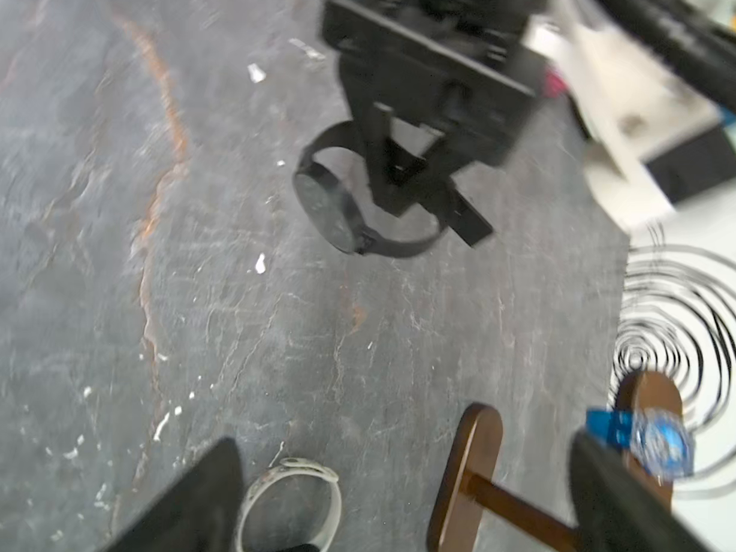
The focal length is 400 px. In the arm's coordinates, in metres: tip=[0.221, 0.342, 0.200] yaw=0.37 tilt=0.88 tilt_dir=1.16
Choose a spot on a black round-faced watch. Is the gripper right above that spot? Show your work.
Black round-faced watch: at (329, 205)
Spot straight below the gripper: (202, 344)
Gap right in the picture ≈ 0.019 m
Gap up in the picture ≈ 0.067 m
Picture right, in the arm's axes = (cos(yaw), sin(yaw)) = (cos(0.37), sin(0.37)) = (0.932, 0.362)
Picture up, in the arm's axes = (-sin(yaw), cos(yaw)) = (-0.362, 0.932)
Move = gap right × picture right + gap up × picture up = 0.019 × (0.932, 0.362) + 0.067 × (-0.362, 0.932) = (-0.007, 0.069) m
Goal = tip + move = (0.221, 0.342) + (-0.007, 0.069) = (0.214, 0.411) m
Length of the move = √((-0.007)² + 0.069²) = 0.069 m
Lined up (within 0.02 m)? 0.069 ≥ 0.02, so no
